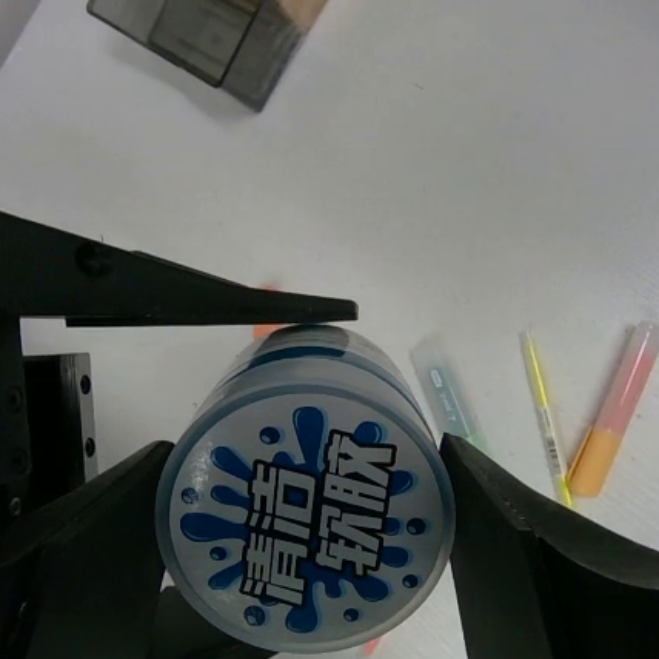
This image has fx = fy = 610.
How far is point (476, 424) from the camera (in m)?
0.43
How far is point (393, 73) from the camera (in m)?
0.47
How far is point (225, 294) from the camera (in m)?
0.15
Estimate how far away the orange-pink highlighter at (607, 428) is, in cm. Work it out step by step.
Real size ≈ 11.9 cm
Endpoints: (579, 494), (654, 324)
Size in the image = √((654 - 579)² + (494 - 324)²) = 186 px
Distance from the camera = focal length · real size / size in the image = 610 · 11.9 / 186 = 39.0 cm
